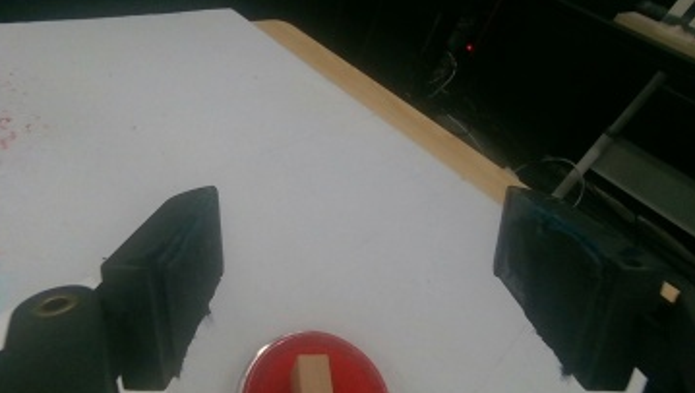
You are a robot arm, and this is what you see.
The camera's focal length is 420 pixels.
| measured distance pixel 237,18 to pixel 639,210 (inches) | 59 |
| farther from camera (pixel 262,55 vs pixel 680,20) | pixel 680,20 |
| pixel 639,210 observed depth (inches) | 58 |
